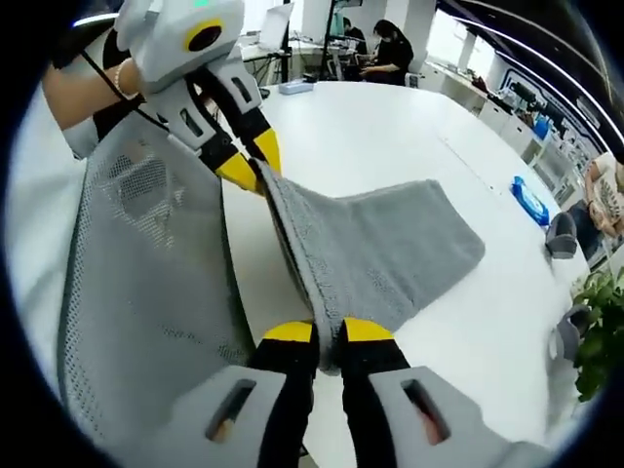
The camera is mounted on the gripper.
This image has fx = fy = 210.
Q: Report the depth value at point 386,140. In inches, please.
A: Approximately 17.1 inches.
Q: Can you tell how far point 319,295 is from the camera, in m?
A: Approximately 0.109 meters.
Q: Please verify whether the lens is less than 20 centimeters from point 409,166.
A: No.
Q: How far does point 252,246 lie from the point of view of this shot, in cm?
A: Approximately 26.1 centimeters.
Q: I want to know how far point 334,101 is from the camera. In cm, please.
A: Approximately 54.7 centimeters.
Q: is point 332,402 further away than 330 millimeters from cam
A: No.
